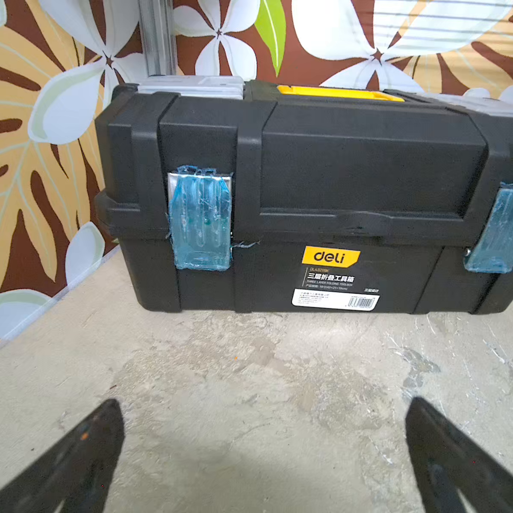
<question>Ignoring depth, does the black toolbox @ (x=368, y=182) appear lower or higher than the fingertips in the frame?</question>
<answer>Higher</answer>
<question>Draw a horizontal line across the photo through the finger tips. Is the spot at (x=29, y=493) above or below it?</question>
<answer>Below</answer>
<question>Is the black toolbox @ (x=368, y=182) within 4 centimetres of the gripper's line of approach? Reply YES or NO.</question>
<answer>NO</answer>
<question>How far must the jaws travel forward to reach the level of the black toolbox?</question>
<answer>Around 15.6 centimetres</answer>
